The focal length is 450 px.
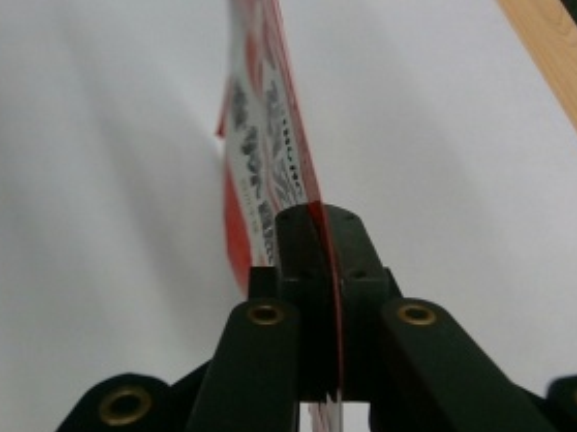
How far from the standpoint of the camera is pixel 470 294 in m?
0.316

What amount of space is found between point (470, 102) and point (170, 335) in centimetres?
28.5

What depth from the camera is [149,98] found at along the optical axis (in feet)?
1.033

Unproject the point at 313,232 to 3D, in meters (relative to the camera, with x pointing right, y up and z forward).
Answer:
(0.005, -0.004, 0.097)

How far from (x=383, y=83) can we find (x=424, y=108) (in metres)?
0.037

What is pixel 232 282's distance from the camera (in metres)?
0.290

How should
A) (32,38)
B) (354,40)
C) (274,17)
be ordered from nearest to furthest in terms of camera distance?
(274,17) < (32,38) < (354,40)

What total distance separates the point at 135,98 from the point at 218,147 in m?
0.069

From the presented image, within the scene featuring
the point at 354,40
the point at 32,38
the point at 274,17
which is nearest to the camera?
the point at 274,17

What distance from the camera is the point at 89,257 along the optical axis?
0.279 m

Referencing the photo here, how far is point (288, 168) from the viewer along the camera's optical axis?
111mm

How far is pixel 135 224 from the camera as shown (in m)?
0.289

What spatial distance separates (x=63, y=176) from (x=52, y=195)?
14 millimetres

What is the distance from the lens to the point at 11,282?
26.7cm

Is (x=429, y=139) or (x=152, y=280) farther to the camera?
(x=429, y=139)

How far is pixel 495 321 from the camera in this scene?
0.314m

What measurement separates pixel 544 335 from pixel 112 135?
0.330m

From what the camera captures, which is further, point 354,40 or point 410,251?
point 354,40

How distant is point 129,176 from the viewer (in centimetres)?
29.7

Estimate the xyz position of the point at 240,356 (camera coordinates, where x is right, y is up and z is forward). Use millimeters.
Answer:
(-7, -20, 63)

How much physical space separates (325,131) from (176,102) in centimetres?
11.0

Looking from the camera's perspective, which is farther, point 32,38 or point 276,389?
point 32,38

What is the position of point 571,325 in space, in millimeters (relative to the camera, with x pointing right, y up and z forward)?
(200, -78, 323)
